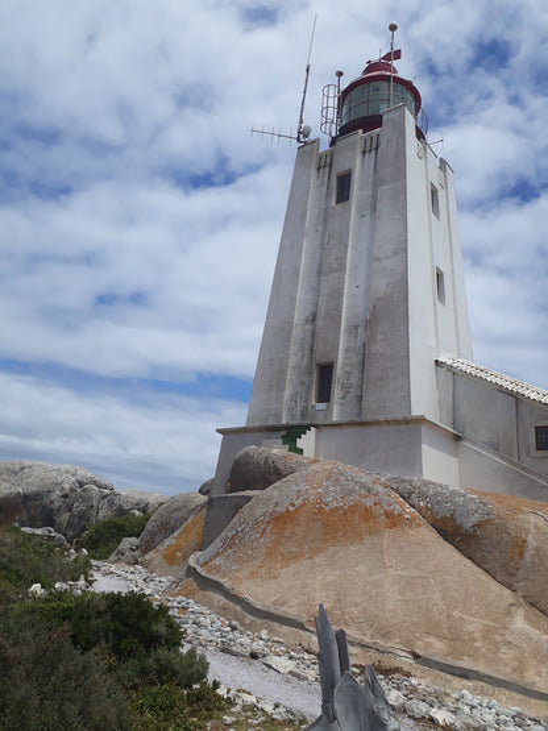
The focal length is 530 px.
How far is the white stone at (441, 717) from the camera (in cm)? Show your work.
Opposite edges: (429, 711), (454, 724)
Actual span ≈ 34.4 cm
Apparent span = √((454 − 429)² + (724 − 711)²) = 28 px
Distance = focal length × actual span / apparent span = 530 × 34.4 / 28 = 651.1 cm
